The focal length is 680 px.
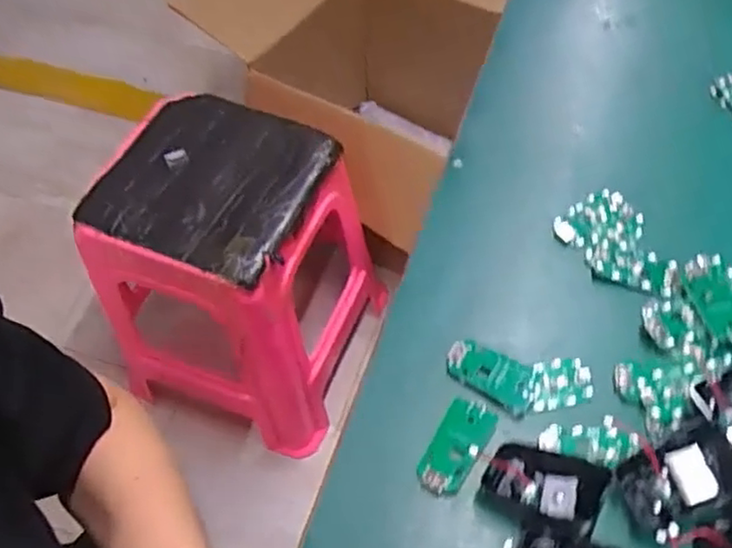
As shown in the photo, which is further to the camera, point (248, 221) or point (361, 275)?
point (361, 275)

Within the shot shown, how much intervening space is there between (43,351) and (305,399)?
798 mm

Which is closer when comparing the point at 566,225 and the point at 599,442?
the point at 599,442

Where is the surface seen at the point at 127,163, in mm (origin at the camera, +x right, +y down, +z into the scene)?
(-333, -154, 940)

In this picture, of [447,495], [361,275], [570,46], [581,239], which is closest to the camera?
[447,495]

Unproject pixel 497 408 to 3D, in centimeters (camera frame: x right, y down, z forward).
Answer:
(8.7, 8.9, 44.7)

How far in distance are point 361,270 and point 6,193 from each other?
0.919 m

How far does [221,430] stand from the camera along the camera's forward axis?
3.960 ft

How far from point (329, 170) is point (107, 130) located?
0.888m

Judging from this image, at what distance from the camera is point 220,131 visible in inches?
38.38

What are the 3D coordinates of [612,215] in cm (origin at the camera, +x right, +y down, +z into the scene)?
(19.4, -4.6, 53.2)

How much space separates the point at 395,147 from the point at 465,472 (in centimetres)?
76.0

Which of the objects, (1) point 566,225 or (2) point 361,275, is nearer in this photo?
(1) point 566,225

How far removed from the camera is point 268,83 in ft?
3.762

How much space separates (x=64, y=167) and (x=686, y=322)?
1.456m

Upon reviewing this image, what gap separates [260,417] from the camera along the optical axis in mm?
1140

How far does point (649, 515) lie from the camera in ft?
1.305

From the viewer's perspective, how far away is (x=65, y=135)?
1.608 metres

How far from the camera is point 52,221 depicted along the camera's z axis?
1563 mm

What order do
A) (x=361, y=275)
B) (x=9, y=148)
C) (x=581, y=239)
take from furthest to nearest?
(x=9, y=148), (x=361, y=275), (x=581, y=239)

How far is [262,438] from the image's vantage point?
3.960ft

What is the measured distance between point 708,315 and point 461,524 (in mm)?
228

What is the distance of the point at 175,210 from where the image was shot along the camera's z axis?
89.2cm
